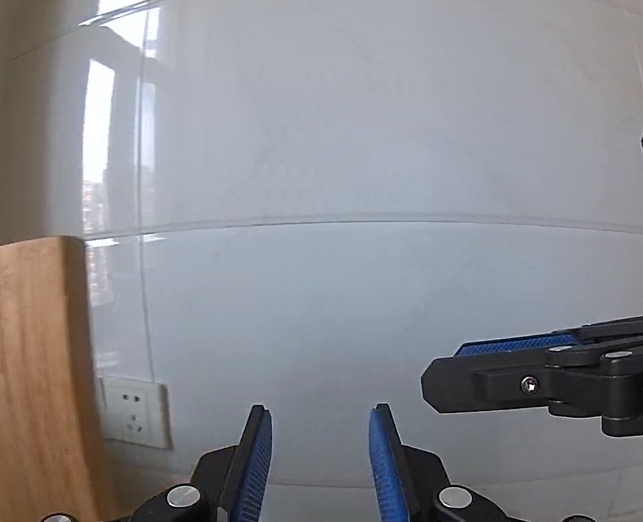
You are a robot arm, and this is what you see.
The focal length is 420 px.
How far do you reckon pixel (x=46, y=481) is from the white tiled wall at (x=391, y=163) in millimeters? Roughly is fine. 393
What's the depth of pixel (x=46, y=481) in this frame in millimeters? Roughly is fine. 159
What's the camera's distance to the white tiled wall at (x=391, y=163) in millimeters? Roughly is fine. 419
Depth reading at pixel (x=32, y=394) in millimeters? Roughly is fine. 161
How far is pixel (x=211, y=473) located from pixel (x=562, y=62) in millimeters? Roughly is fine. 511
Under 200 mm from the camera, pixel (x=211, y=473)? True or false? true
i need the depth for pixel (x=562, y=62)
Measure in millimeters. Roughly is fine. 389
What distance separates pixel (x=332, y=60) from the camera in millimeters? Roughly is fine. 419
